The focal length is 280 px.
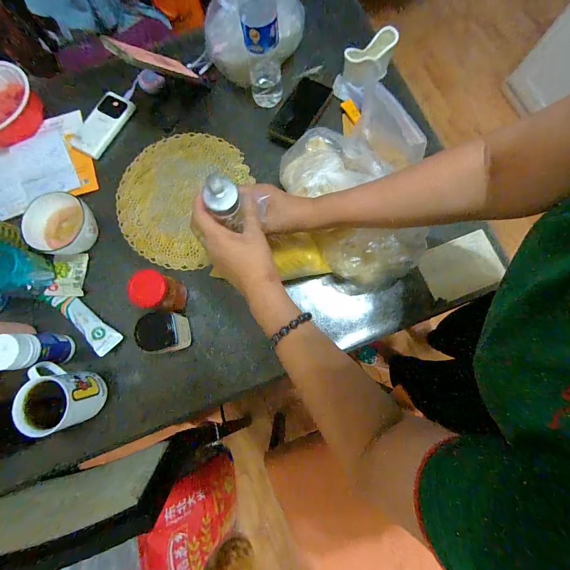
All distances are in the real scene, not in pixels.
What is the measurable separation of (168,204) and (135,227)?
0.078 meters

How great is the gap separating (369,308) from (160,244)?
0.420m

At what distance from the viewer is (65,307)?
1.715 feet

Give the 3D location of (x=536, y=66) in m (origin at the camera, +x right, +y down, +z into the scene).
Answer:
(0.977, -0.851, 1.106)

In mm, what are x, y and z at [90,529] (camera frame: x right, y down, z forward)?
(-286, 359, 417)

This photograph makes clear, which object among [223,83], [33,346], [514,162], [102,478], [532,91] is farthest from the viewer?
[532,91]

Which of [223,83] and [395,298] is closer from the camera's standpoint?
[395,298]

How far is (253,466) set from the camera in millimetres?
1218

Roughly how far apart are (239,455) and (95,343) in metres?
0.972

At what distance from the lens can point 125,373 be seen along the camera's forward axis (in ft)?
1.775

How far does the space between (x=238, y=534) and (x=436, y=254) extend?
1206mm

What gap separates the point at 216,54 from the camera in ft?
1.819

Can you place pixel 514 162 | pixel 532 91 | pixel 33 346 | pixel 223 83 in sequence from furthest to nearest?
pixel 532 91 → pixel 223 83 → pixel 33 346 → pixel 514 162

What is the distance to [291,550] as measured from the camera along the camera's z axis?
1.083 metres

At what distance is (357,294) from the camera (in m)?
0.533

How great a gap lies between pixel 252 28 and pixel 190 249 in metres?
0.384

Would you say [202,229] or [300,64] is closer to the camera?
[202,229]

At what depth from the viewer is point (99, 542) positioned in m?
0.406

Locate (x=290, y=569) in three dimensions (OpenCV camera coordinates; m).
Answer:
(0.021, 1.047, 1.047)

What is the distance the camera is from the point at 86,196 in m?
0.585

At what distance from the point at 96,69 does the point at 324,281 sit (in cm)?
153.2

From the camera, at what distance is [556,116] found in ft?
0.857

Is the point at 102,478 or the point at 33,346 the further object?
the point at 102,478
